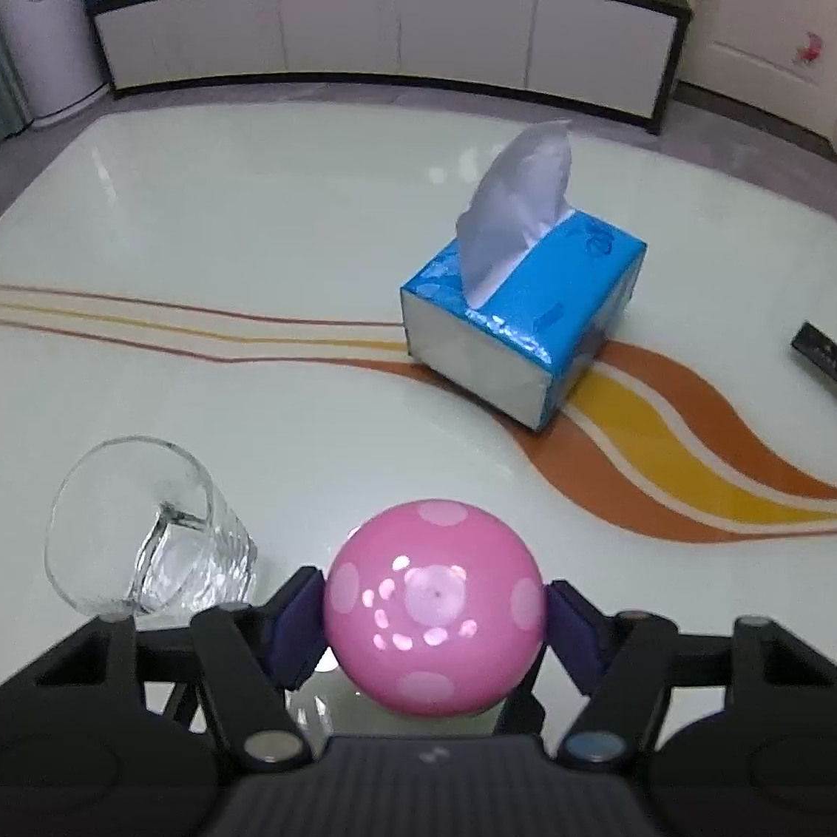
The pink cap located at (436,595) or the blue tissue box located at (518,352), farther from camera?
the blue tissue box
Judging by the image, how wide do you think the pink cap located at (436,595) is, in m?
around 0.054 m
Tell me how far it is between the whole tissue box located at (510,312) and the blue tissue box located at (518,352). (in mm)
around 23 mm
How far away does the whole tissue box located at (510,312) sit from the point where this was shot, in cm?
around 27.5 cm
